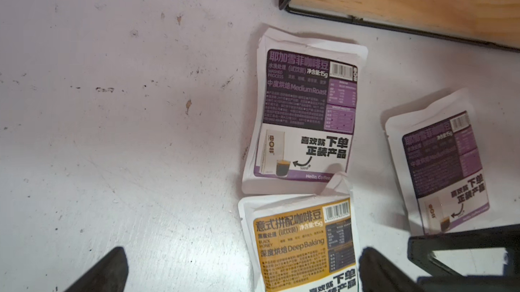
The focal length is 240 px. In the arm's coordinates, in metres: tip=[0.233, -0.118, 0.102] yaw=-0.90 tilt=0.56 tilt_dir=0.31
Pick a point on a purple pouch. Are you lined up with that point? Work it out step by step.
Purple pouch: pixel (305, 112)
Going straight down, the gripper lands at: (215, 202)
Error right in the image ≈ 0.069 m
Error up in the image ≈ 0.065 m
Image right, in the arm's axes = (cos(yaw), sin(yaw)) = (cos(-0.90), sin(-0.90)) = (0.622, -0.783)
Image up, in the arm's axes = (-sin(yaw), cos(yaw)) = (0.783, 0.622)
Move = error right × image right + error up × image up = 0.069 × (0.622, -0.783) + 0.065 × (0.783, 0.622) = (0.094, -0.014) m
Goal = tip + move = (0.233, -0.118) + (0.094, -0.014) = (0.327, -0.132) m
Distance to move = √(0.094² + (-0.014)²) = 0.095 m
Lined up (within 0.02 m)? 0.095 ≥ 0.02, so no
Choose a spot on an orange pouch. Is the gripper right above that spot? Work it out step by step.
Orange pouch: pixel (304, 259)
Going straight down, the gripper lands at: (215, 202)
Error right in the image ≈ 0.067 m
Error up in the image ≈ -0.041 m
Image right, in the arm's axes = (cos(yaw), sin(yaw)) = (cos(-0.90), sin(-0.90)) = (0.622, -0.783)
Image up, in the arm's axes = (-sin(yaw), cos(yaw)) = (0.783, 0.622)
Move = error right × image right + error up × image up = 0.067 × (0.622, -0.783) + (-0.041) × (0.783, 0.622) = (0.010, -0.078) m
Goal = tip + move = (0.233, -0.118) + (0.010, -0.078) = (0.243, -0.196) m
Distance to move = √(0.010² + (-0.078)²) = 0.079 m
Lined up (within 0.02 m)? 0.079 ≥ 0.02, so no
